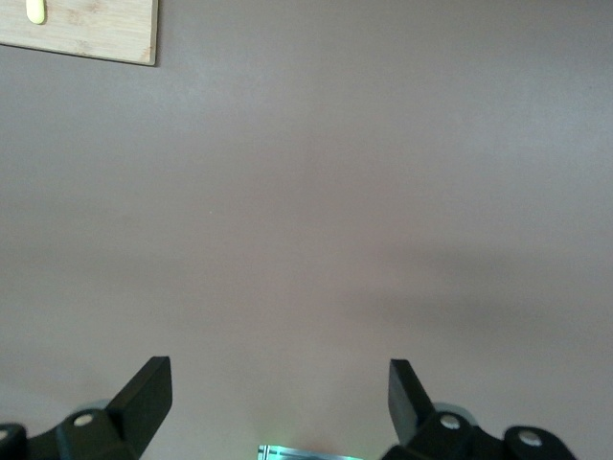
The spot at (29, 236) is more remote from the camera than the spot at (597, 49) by 10 cm.
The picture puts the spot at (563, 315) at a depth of 58 cm.
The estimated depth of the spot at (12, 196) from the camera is 59 cm.
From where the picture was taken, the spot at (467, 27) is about 50 cm away.
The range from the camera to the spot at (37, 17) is 52 cm.
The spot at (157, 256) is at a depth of 60 cm.
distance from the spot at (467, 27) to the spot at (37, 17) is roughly 60 cm
